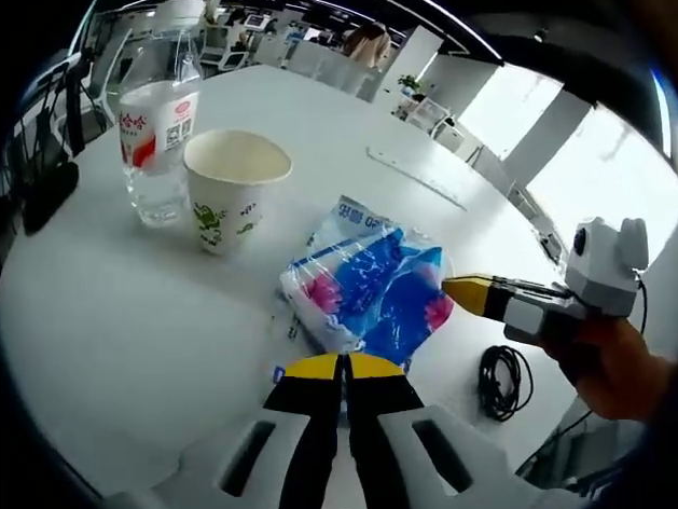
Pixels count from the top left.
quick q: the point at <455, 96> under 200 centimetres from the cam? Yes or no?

No.

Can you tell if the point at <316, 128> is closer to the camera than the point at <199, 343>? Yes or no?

No.

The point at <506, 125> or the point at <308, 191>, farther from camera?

The point at <506, 125>.

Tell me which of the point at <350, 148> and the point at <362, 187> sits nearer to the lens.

The point at <362, 187>.

